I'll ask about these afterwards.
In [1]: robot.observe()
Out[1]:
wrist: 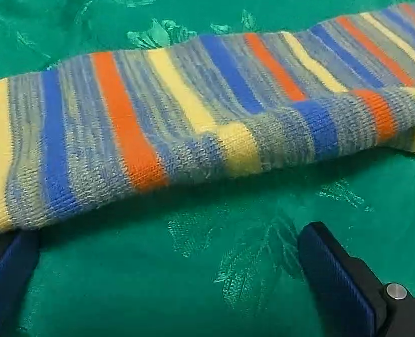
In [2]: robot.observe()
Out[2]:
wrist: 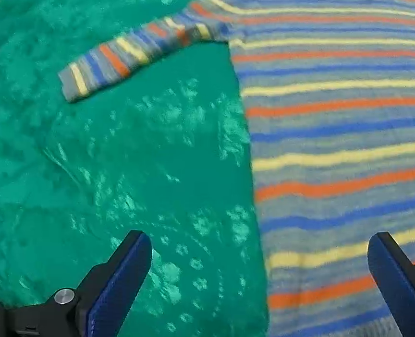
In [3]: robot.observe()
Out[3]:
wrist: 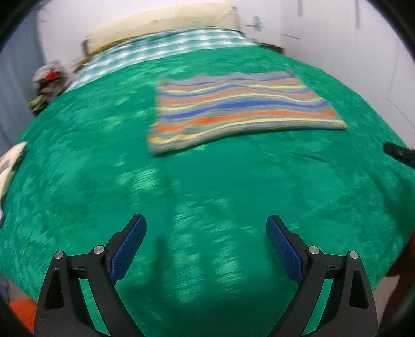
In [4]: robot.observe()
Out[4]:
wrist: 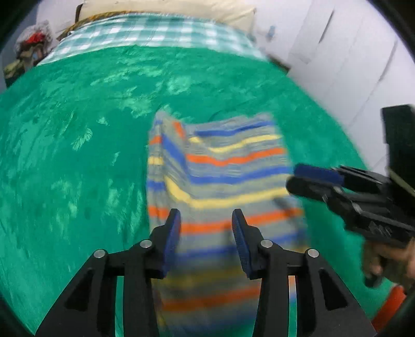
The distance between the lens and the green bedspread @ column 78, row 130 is 20 cm.
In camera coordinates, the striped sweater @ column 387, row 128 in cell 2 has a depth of 22 cm.
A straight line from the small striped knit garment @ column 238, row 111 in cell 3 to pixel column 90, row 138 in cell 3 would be 29 cm long.
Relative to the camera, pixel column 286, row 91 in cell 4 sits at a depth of 51 cm.
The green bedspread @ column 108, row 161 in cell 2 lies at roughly 27 cm from the camera.
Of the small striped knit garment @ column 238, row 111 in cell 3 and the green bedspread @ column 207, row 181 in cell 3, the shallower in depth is the green bedspread.
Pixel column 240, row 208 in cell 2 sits 22 cm from the camera.
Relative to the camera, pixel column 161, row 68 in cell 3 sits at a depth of 55 cm.
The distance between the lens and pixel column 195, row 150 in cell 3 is 20 cm.
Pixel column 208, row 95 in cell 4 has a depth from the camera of 34 cm.
